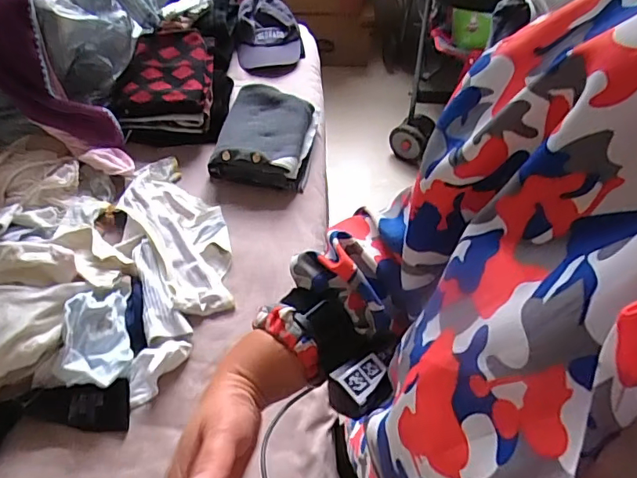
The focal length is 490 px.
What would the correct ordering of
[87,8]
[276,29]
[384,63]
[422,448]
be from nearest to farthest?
[422,448]
[87,8]
[276,29]
[384,63]

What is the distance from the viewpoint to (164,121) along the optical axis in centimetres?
101.8

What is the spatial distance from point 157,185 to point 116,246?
159 millimetres

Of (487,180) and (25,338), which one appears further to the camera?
(25,338)

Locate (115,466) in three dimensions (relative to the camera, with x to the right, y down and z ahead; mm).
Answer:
(-298, 331, 712)

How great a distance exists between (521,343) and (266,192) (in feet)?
2.765

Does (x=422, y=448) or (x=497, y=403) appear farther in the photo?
(x=422, y=448)

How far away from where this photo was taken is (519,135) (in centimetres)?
25.0

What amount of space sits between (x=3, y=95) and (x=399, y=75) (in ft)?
4.641

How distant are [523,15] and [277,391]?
3.504ft

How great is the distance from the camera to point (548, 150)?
0.222 metres

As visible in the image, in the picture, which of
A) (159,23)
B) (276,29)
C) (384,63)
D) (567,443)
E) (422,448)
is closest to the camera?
(567,443)

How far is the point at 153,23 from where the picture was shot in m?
1.015

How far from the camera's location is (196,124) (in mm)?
1031

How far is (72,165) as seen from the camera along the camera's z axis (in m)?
0.944

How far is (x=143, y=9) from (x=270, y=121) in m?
0.366

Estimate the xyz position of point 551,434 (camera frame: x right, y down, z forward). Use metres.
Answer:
(0.089, 0.075, 0.207)

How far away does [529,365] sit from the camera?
8.46 inches

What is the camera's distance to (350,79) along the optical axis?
1837 mm

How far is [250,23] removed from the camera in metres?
1.164

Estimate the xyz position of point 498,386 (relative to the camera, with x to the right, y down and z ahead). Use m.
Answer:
(0.075, 0.062, 0.223)

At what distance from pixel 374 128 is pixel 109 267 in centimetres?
137.7

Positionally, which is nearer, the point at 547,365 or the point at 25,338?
the point at 547,365
